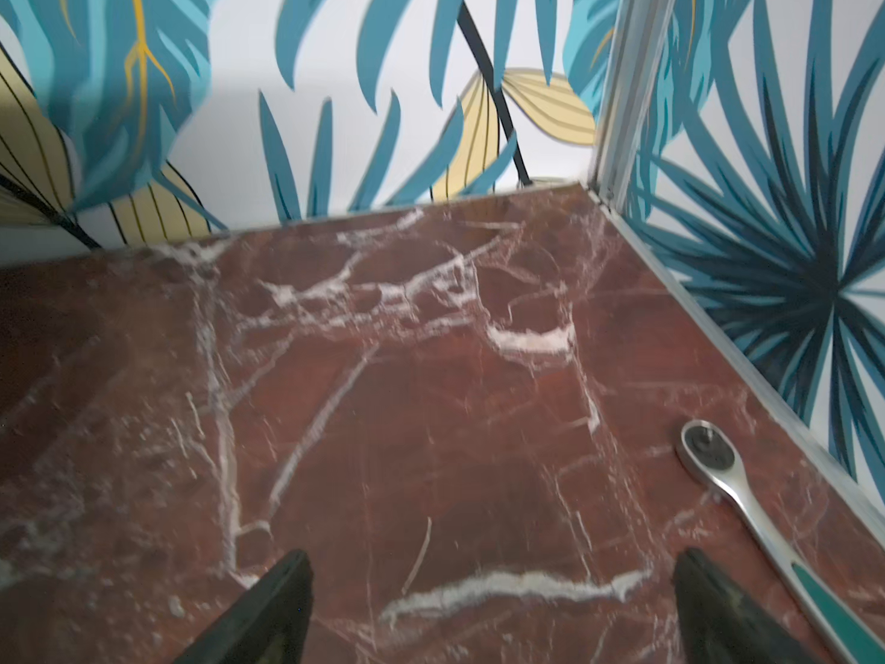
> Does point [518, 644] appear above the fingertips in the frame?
no
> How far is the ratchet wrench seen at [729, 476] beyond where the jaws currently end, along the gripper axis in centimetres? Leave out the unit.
10.4
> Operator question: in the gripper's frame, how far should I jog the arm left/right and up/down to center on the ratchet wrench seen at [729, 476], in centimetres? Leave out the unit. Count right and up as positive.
[12.8, -7.4]
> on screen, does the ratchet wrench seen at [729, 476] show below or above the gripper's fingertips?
above
